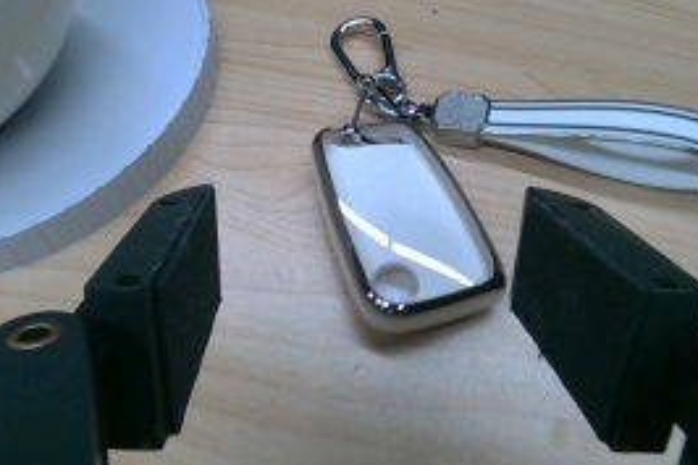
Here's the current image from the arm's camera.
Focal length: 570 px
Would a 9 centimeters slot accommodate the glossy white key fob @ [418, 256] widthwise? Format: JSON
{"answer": true}

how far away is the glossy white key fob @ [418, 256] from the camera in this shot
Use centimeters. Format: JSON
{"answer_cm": 15.4}

